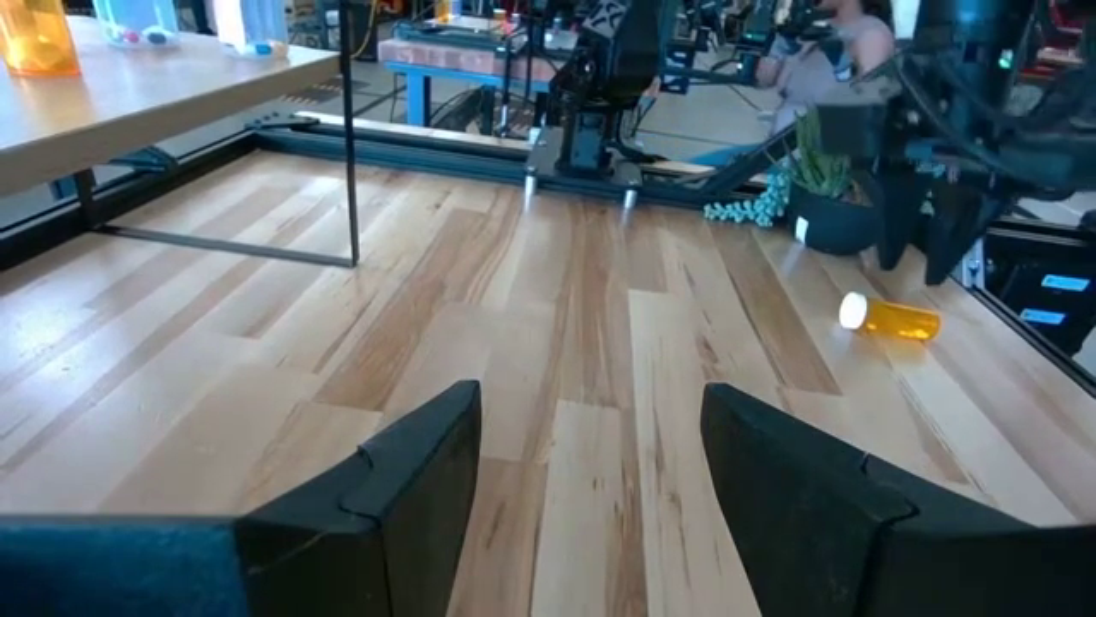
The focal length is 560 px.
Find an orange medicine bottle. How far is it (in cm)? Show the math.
Pixel: (869, 314)
Edges: (841, 308), (936, 331)
Span in pixels = √((936 − 841)² + (331 − 308)²) = 98 px
Actual span ≈ 7.1 cm
Distance = focal length × actual span ÷ span in pixels = 560 × 7.1 ÷ 98 = 40.6 cm
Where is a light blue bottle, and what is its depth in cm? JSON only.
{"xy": [252, 28], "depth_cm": 28.8}
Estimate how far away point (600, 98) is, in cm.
56.2
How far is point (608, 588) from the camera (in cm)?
21.7
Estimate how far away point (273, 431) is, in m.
0.267
